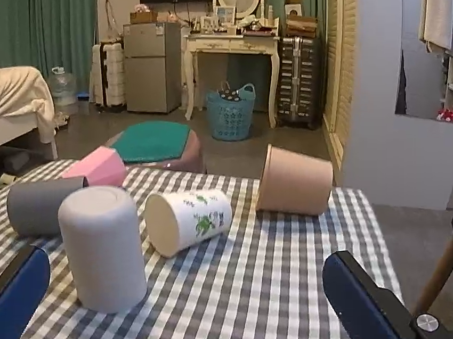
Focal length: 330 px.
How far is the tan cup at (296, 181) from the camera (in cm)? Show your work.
Physical size ~ 7.4 cm
Endpoints: (290, 212), (302, 154)
Size in the image = sqrt((302 - 290)**2 + (212 - 154)**2) = 59 px
Distance = focal length * physical size / size in the image = 330 * 7.4 / 59 = 41.4 cm
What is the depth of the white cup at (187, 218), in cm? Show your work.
Physical size ~ 5.8 cm
Endpoints: (186, 191), (190, 246)
Size in the image = sqrt((190 - 186)**2 + (246 - 191)**2) = 55 px
Distance = focal length * physical size / size in the image = 330 * 5.8 / 55 = 34.8 cm
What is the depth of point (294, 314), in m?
0.260
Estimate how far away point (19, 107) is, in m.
1.594
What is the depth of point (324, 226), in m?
0.382
